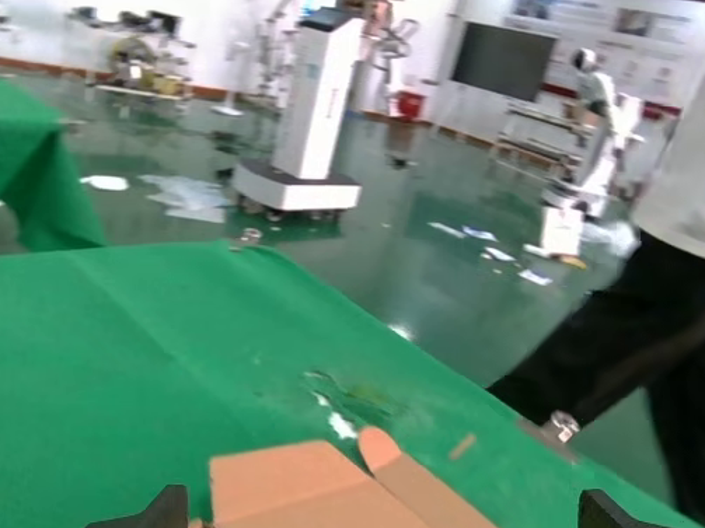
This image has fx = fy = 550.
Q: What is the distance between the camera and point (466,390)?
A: Approx. 626 mm.
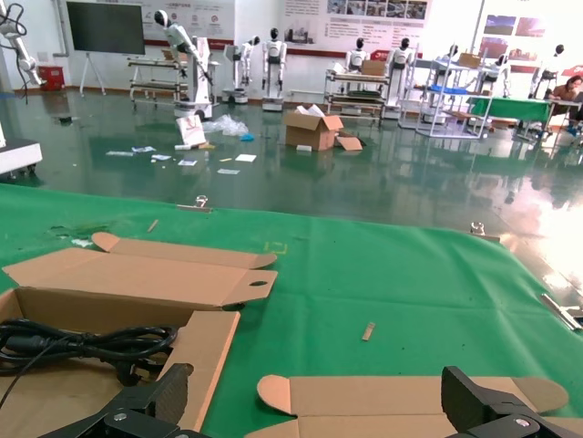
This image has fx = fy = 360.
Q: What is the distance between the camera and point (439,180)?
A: Approx. 3335 mm.
